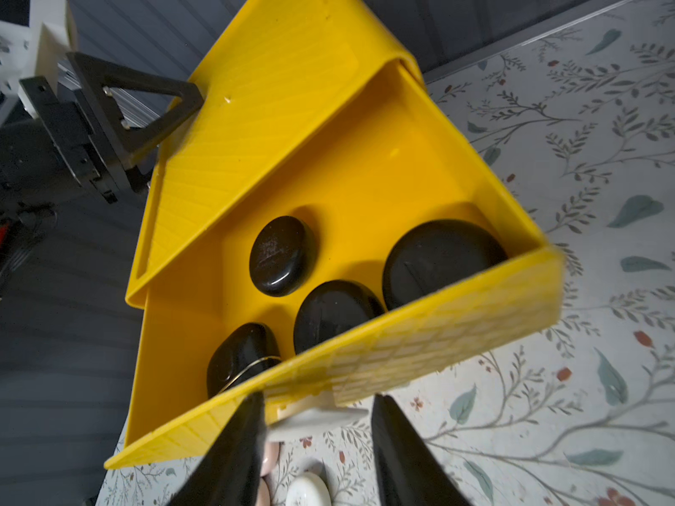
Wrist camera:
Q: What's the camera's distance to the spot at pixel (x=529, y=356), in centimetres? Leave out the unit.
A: 23.3
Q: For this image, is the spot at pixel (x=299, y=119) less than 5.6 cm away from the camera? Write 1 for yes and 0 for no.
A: 0
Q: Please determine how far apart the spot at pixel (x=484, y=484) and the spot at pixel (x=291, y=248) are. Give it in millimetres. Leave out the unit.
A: 219
